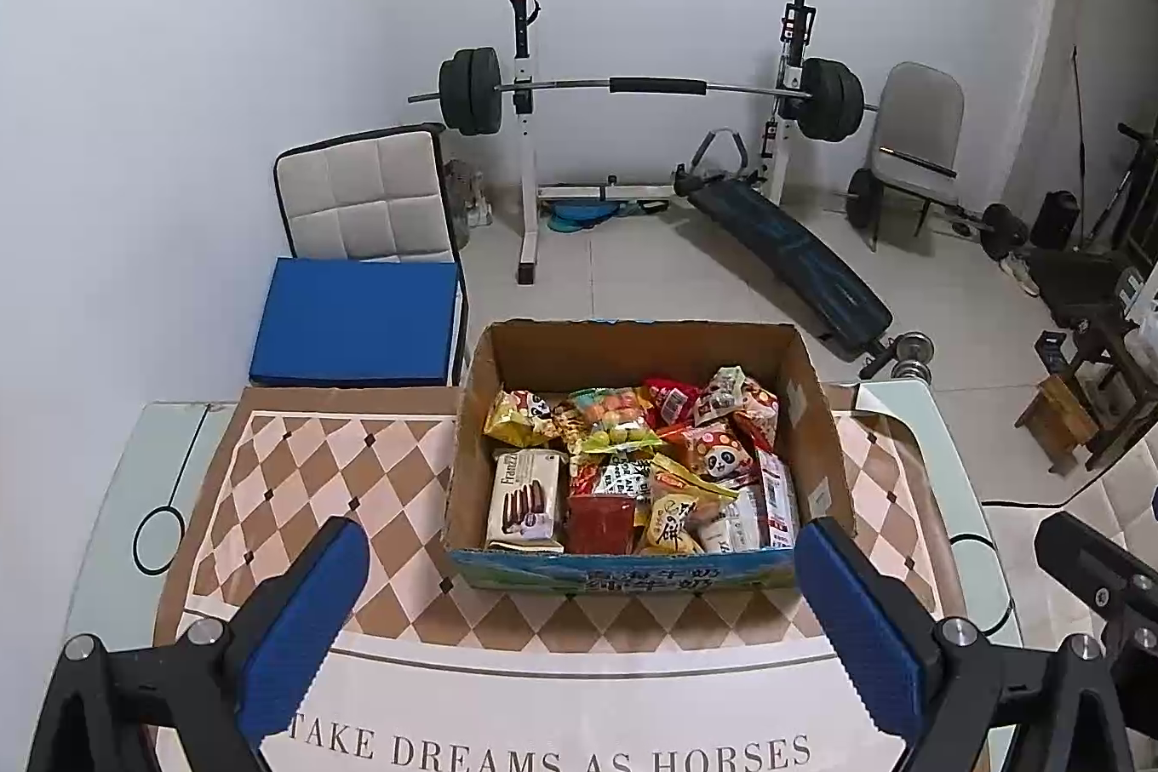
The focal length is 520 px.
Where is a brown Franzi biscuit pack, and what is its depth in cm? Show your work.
Pixel: (526, 500)
Edge pixels: (490, 496), (560, 501)
Size in pixels = sqrt((560 - 490)^2 + (501 - 496)^2) = 70 px
Real size ≈ 6.5 cm
Distance = focal length * real size / size in pixels = 520 * 6.5 / 70 = 48.3 cm
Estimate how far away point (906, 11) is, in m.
1.446
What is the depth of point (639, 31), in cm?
164.7
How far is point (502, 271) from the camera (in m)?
1.941
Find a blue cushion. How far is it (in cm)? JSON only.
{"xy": [358, 317], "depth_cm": 98.7}
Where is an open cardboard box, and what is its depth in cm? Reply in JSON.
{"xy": [635, 343], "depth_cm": 53.8}
